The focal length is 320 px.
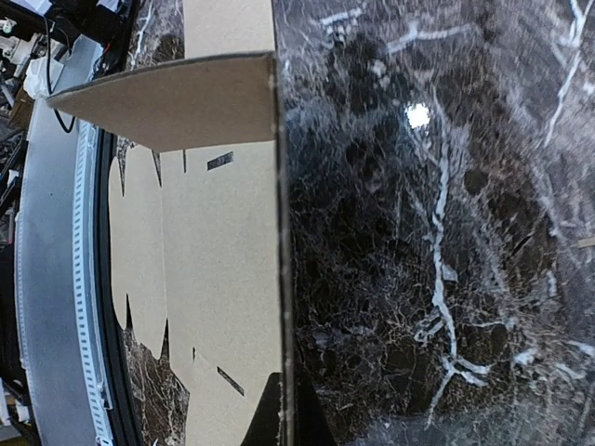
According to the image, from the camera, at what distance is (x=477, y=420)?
15.1 cm

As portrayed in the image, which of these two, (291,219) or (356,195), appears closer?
(356,195)

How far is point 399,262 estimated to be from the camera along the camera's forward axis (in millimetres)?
193

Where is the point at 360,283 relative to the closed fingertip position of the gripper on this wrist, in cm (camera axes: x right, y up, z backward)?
(4.6, 1.3, -10.9)

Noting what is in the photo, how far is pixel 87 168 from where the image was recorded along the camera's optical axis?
0.406 metres

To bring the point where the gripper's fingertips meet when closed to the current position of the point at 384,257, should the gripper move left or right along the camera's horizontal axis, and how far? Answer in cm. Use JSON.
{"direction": "right", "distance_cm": 6.1}

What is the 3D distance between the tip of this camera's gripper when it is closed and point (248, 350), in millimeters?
141

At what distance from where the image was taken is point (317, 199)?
22.6 centimetres

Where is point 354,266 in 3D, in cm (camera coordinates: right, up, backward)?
(4.4, -2.8, -20.7)

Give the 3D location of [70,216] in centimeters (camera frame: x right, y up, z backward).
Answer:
(-34.0, 1.1, -41.7)

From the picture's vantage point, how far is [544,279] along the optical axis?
0.146 m

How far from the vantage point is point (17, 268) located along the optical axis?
1.867 ft

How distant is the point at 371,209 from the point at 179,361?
0.220m

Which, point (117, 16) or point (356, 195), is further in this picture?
point (117, 16)

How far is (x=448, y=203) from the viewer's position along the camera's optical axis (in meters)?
0.182

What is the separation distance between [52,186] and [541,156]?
0.684 m

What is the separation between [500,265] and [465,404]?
9.0 cm

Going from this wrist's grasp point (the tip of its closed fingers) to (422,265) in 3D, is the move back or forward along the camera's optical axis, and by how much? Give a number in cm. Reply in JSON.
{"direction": "forward", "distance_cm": 9.2}

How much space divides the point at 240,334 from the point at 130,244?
0.179 meters

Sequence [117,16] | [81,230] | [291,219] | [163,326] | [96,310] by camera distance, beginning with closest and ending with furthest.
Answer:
[291,219] < [163,326] < [96,310] < [81,230] < [117,16]

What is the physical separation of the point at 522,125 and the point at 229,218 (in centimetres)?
22.3

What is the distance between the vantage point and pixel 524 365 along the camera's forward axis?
144 mm

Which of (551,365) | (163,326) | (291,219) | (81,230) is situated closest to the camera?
(551,365)

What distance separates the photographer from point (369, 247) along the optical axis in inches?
8.02

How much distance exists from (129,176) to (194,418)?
27.4 cm

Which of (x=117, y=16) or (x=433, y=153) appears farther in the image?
(x=117, y=16)

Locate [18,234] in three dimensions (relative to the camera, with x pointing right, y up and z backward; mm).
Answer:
(-662, -26, -585)
